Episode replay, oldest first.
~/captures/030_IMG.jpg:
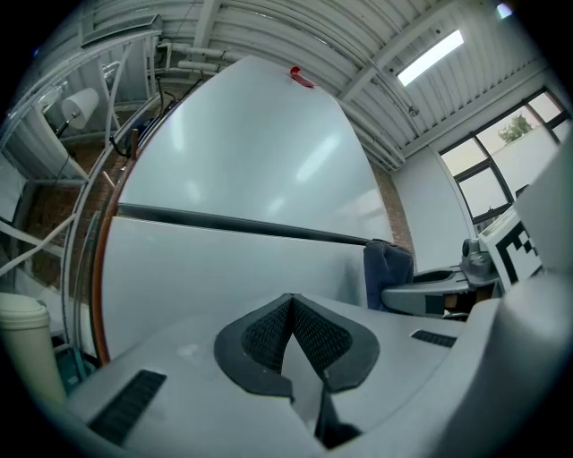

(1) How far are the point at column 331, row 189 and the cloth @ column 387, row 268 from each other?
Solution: Approximately 5.8 in
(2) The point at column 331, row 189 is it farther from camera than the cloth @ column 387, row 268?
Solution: Yes
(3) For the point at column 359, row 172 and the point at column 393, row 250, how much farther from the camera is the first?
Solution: Approximately 7.0 in
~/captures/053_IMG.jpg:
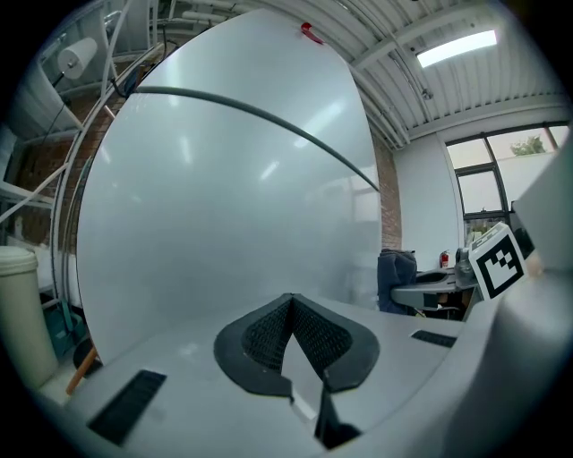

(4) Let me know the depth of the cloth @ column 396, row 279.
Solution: Approximately 6.8 in
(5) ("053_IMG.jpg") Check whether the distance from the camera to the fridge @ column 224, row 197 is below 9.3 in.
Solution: Yes
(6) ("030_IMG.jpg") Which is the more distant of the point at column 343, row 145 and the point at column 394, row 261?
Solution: The point at column 343, row 145
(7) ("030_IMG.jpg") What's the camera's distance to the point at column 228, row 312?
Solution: Approximately 4.3 in
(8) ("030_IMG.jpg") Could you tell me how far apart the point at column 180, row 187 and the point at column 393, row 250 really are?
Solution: Approximately 9.7 in
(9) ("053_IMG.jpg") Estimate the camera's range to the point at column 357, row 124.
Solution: Approximately 11.4 in
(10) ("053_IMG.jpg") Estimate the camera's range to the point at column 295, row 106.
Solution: Approximately 6.4 in
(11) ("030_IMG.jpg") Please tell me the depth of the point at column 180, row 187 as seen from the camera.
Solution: Approximately 4.3 in
